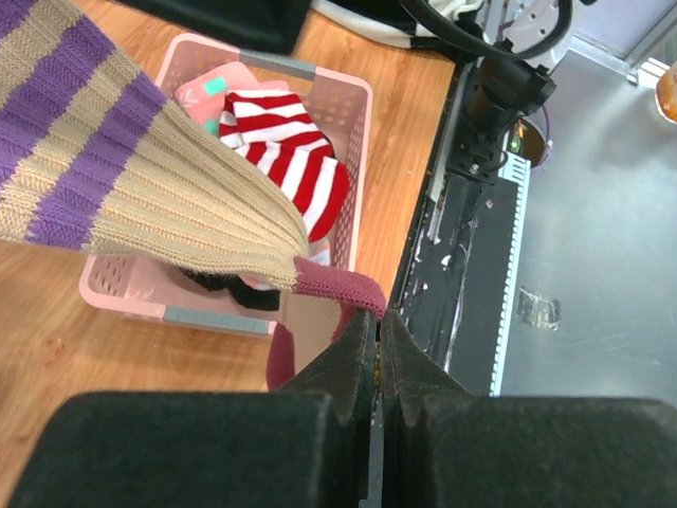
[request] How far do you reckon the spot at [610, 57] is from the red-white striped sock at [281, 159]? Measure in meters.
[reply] 0.688 m
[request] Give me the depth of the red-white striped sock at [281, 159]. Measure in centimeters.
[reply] About 42.5 cm from the camera.
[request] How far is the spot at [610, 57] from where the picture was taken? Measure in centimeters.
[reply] Maybe 76.7 cm.
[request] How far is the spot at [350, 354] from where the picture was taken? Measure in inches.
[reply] 3.9 in or so.
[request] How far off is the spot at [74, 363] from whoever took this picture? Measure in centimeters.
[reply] 41.5 cm.
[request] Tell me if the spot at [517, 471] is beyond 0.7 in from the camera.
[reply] Yes
